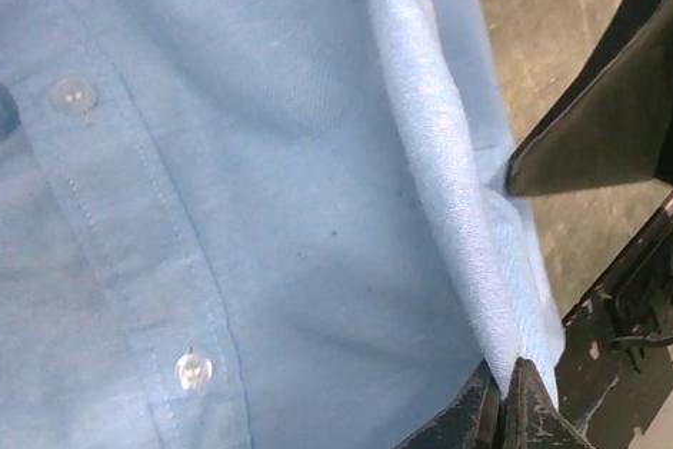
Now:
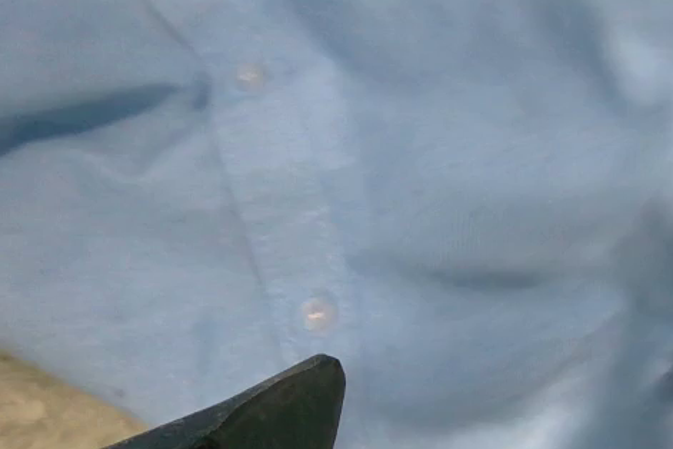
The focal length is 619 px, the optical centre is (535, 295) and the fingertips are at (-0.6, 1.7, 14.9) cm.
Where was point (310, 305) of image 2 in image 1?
[187, 361]
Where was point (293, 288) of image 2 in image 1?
[164, 340]
